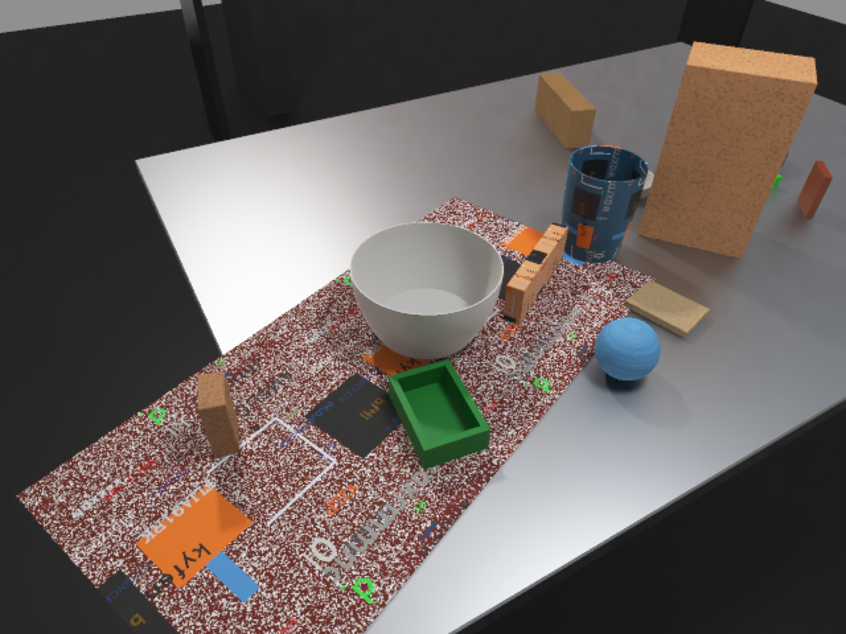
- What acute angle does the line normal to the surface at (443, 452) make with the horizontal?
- 1 degree
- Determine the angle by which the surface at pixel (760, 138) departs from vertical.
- 0 degrees
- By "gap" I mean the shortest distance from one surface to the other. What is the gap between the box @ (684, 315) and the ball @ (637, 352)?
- 7 cm
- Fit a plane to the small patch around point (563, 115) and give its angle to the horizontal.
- 90 degrees
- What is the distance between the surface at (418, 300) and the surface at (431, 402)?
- 16 cm
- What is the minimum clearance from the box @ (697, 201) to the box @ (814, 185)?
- 10 cm
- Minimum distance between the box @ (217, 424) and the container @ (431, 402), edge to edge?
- 15 cm
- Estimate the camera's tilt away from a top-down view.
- 48 degrees
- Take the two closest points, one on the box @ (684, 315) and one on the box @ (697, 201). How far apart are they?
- 11 cm
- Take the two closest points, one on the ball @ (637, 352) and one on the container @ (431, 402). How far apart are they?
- 15 cm
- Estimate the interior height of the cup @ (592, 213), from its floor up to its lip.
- 12 cm
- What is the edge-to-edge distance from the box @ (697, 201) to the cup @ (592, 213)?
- 3 cm
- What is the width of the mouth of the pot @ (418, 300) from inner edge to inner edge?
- 16 cm
